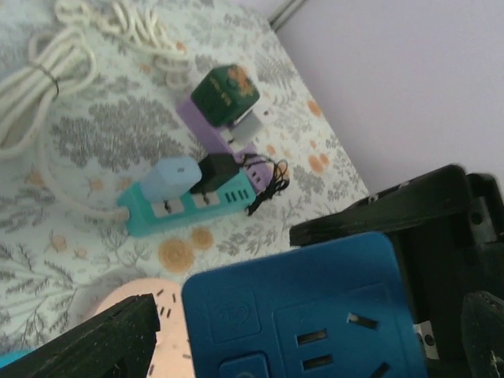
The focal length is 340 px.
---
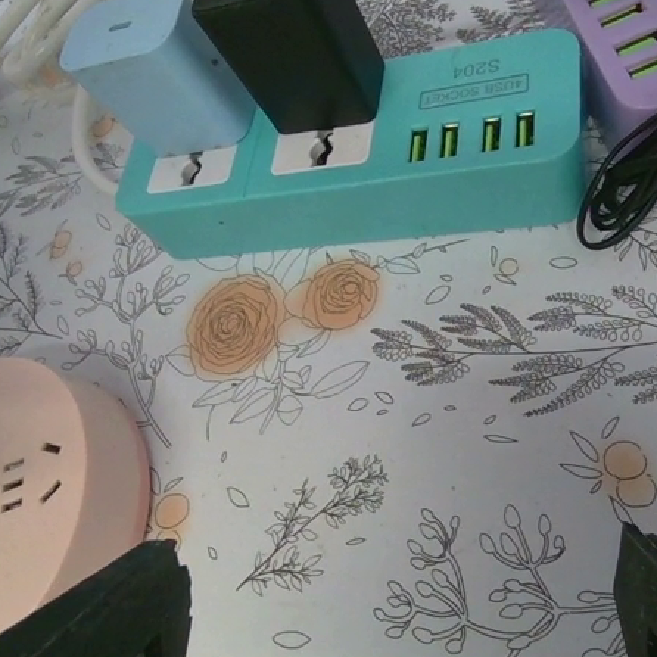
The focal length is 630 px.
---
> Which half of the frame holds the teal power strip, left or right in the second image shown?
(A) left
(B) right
(B)
